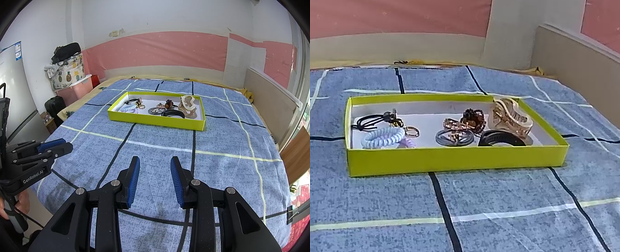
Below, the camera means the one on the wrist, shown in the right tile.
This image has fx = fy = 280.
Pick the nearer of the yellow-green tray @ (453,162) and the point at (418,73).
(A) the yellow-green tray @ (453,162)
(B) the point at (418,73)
A
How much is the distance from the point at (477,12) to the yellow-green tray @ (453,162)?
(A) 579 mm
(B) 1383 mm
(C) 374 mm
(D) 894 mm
B
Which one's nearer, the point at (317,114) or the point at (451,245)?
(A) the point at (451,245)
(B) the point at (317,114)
A
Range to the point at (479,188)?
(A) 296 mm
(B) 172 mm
A
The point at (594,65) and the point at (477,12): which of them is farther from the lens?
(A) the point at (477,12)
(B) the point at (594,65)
A
